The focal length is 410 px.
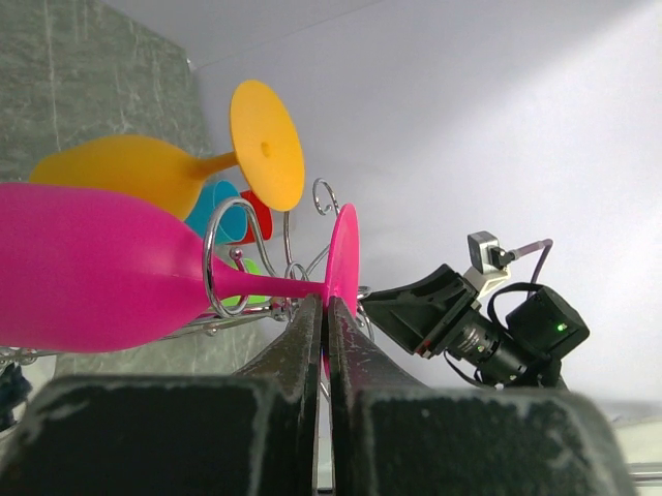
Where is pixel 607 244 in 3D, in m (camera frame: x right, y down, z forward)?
(0.540, -0.012, 0.778)

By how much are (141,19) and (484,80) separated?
2.085 feet

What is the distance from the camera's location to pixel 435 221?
2.733 feet

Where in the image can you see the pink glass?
(93, 270)

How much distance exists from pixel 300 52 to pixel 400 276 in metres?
0.51

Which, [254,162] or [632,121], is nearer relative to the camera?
[254,162]

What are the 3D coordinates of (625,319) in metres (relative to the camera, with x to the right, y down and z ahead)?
(0.588, 0.138, 0.797)

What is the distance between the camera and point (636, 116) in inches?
28.80

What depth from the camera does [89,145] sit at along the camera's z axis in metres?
0.26

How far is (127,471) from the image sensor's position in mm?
34

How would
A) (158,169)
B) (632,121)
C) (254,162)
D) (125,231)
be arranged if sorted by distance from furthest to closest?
(632,121) → (158,169) → (254,162) → (125,231)

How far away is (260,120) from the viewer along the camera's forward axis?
22.8cm

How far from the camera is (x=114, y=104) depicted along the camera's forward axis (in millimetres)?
601

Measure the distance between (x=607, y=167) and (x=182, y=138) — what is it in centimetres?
80.7

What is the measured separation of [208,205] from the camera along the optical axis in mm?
504

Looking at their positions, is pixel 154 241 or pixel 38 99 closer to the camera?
pixel 154 241

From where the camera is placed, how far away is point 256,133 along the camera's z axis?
22.3cm

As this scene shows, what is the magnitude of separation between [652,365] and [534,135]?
20.46 inches
